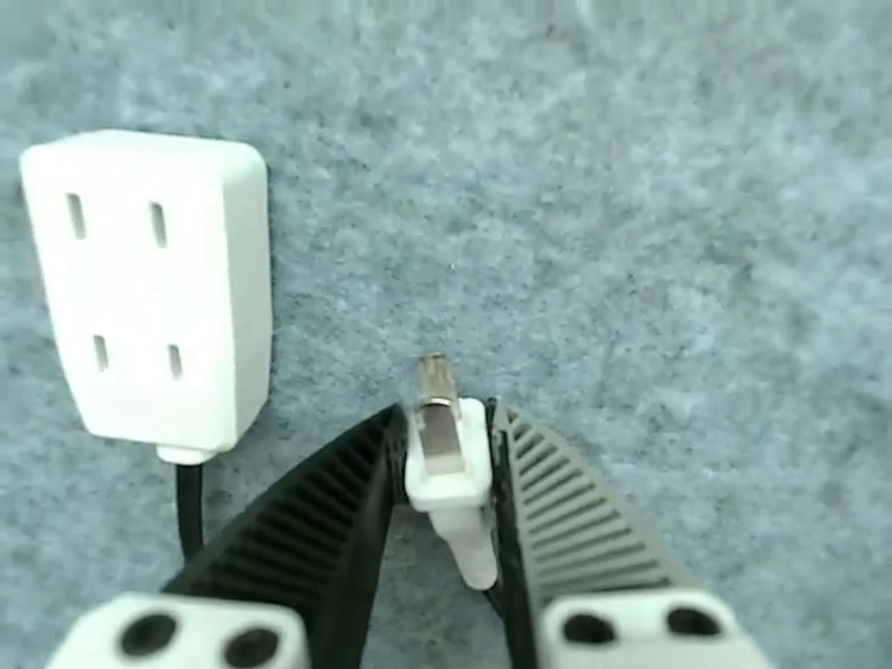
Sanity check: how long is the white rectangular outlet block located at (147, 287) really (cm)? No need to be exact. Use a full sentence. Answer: The longest side of the white rectangular outlet block located at (147, 287) is approximately 5 cm.
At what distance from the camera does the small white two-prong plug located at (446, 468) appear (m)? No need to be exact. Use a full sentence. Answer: Measured from the camera, the small white two-prong plug located at (446, 468) is 0.11 m away.
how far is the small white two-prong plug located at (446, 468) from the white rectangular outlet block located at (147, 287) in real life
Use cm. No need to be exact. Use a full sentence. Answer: A string stretched from the white rectangular outlet block located at (147, 287) to the small white two-prong plug located at (446, 468) would measure 6 cm.
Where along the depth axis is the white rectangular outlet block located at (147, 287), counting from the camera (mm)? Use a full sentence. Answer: In camera coordinates, the white rectangular outlet block located at (147, 287) has a depth of 95 mm.
